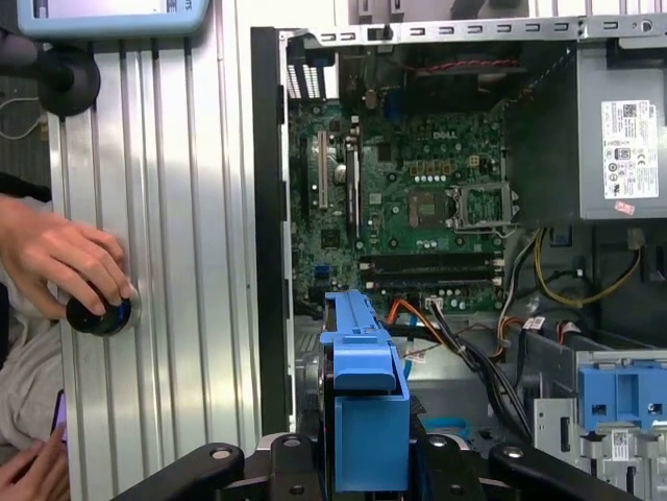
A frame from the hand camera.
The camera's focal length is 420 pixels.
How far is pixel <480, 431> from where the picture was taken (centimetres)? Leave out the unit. 48.2
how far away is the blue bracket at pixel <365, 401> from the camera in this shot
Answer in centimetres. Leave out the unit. 11.6
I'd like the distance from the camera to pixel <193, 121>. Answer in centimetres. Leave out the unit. 49.7
